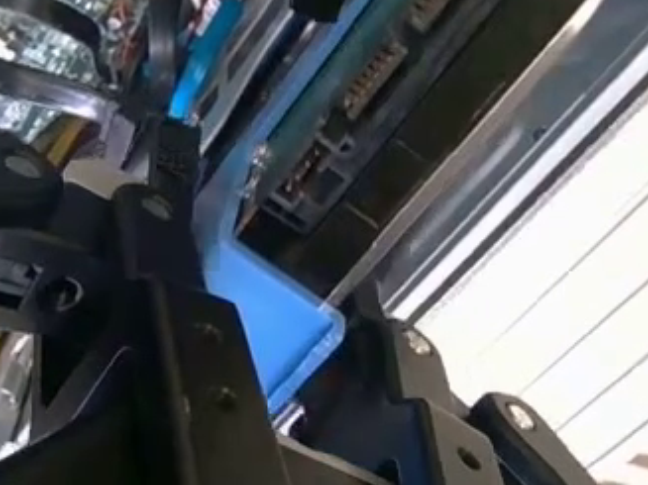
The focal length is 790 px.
Looking through the camera, the spot at pixel 468,50 is about 14.4 cm away.
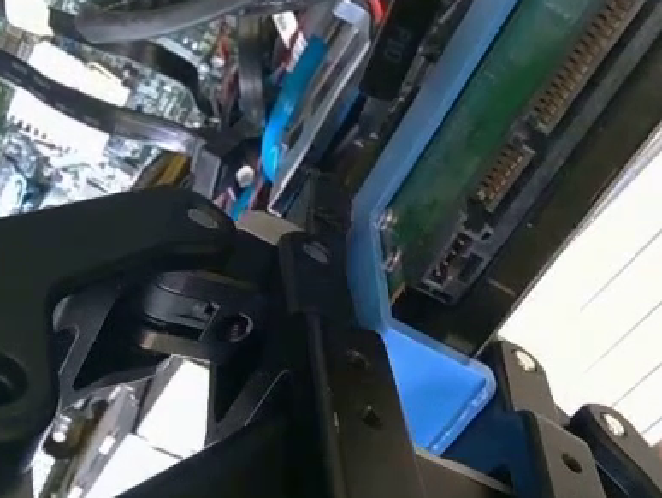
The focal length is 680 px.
Looking through the camera, the spot at pixel 230,392 is about 11.2 cm away.
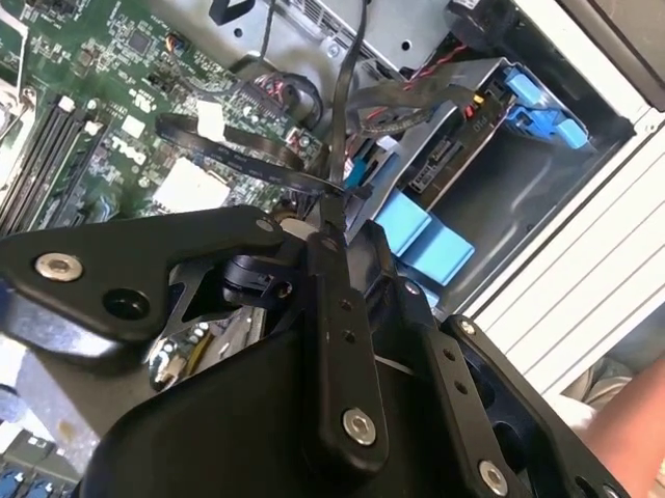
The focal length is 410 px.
Looking through the camera, the spot at pixel 534,197 is about 22.2 cm away.
